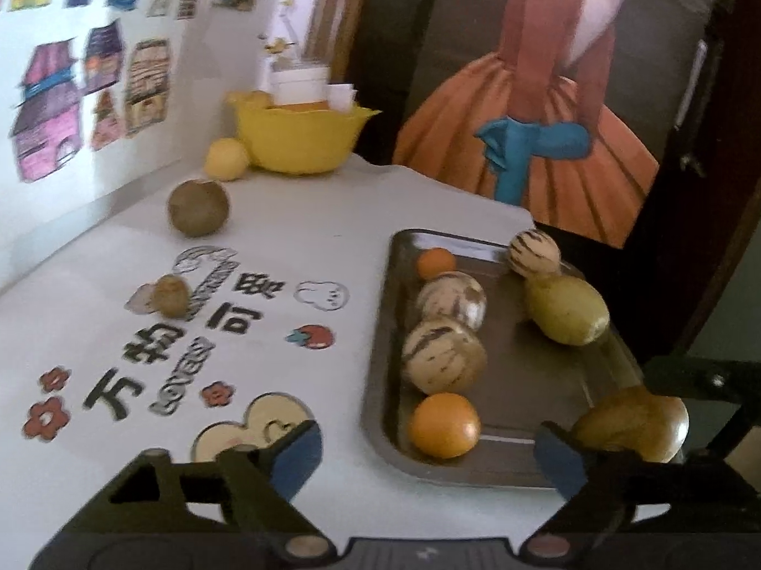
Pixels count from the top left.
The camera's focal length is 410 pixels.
Operator: What displacement of the small brown fruit seen at x=171, y=294, in camera-frame left/right, up/down and forward/back, would make it coincide with the yellow bowl seen at x=300, y=138? Give it in m.
Robot: right by 0.004 m, then up by 0.216 m, then forward by 0.234 m
Operator: Answer down or up: on screen, which way is the dark metal tray seen at x=378, y=387 from the small brown fruit seen at x=171, y=294?
Robot: down
Operator: Using the wrist camera's axes, express the position of the dark metal tray seen at x=378, y=387 relative to the larger orange seen at x=445, y=424 as left/right, up/down and forward/back distances. Give it in m.
Robot: left by 0.036 m, then up by 0.014 m, then forward by 0.027 m
Operator: Looking at this image, is the larger orange seen at x=445, y=424 narrow enough for a gripper whose fingers open to 0.063 m? Yes or no?
Robot: yes
Operator: Does the lemon have to move farther from or closer to the camera to get to the larger orange seen at x=445, y=424?
Robot: closer
Operator: To get to the yellow pear seen at x=567, y=310, which way along the depth axis does the yellow bowl seen at x=300, y=138 move, closer to the camera or farther from it?
Robot: closer
